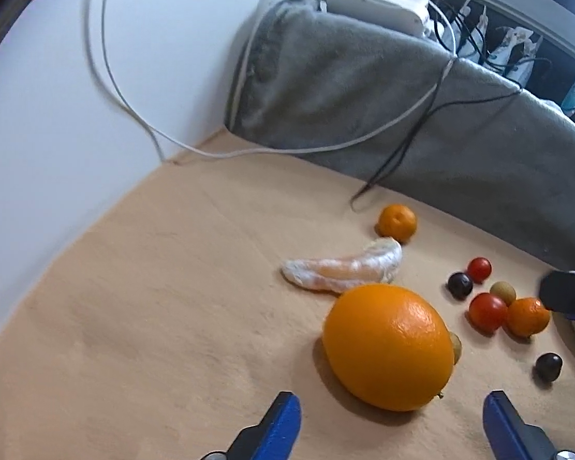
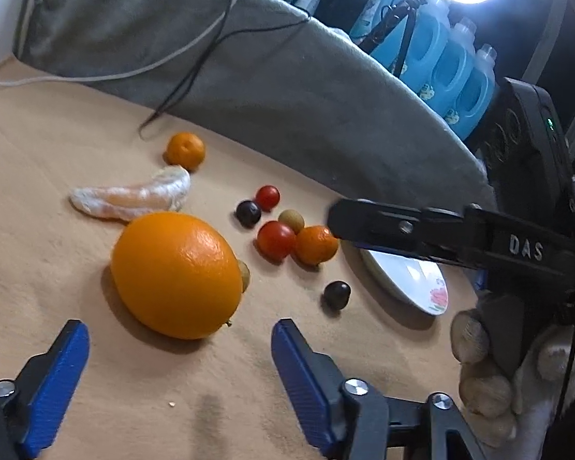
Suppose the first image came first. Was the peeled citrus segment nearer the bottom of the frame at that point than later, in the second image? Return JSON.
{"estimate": "yes"}

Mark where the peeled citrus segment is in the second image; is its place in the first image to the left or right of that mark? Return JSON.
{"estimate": "right"}

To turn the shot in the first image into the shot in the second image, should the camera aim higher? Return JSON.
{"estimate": "no"}

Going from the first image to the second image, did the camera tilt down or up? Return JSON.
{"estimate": "down"}

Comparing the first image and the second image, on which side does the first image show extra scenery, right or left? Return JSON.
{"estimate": "left"}

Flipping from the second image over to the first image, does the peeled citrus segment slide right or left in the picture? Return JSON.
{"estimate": "right"}

